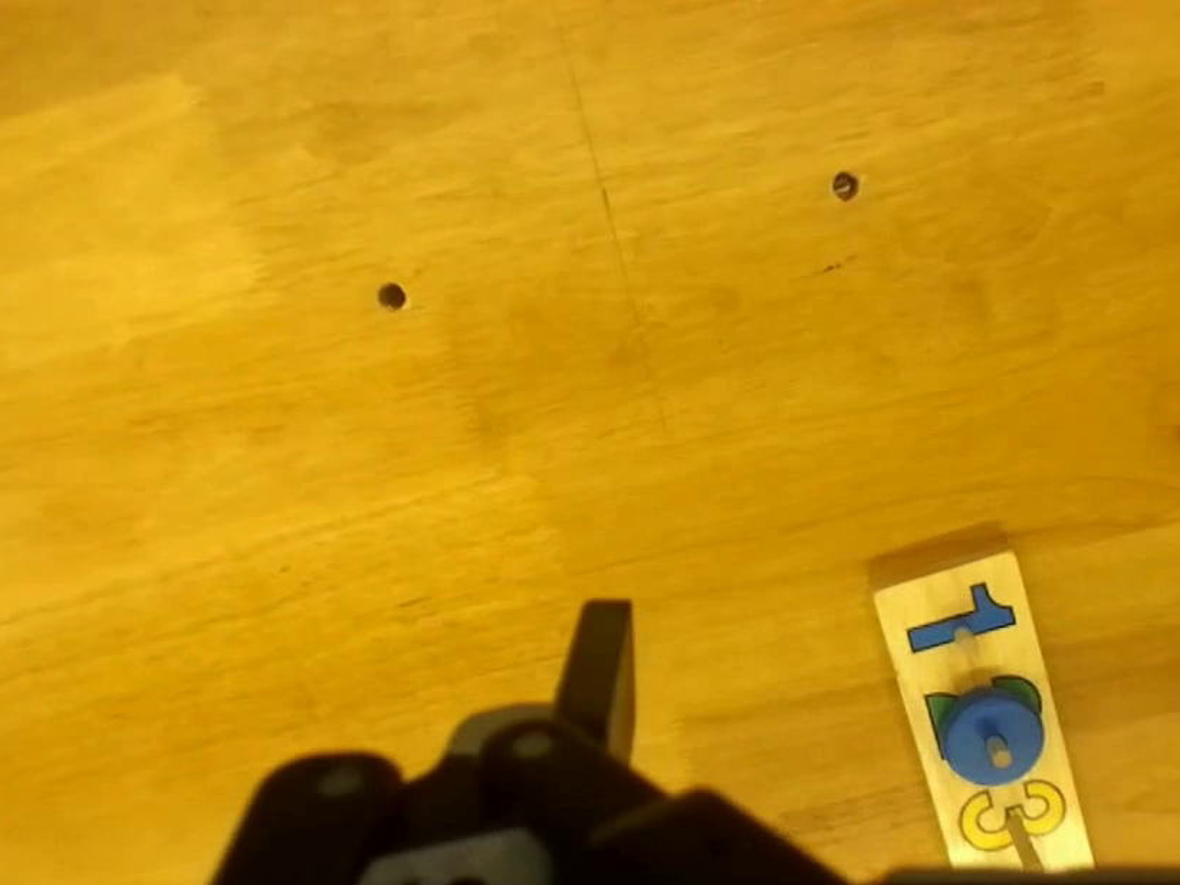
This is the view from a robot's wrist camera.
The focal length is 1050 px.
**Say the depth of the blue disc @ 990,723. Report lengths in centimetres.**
That's 39.3 centimetres.

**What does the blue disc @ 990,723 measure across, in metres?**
0.038 metres wide.

